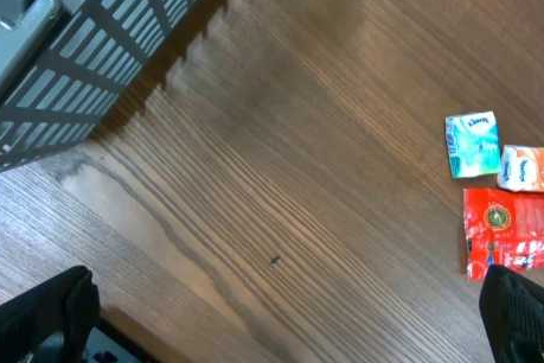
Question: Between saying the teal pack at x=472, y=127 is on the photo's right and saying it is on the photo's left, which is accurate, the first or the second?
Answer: the first

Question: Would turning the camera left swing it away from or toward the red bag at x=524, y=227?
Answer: away from

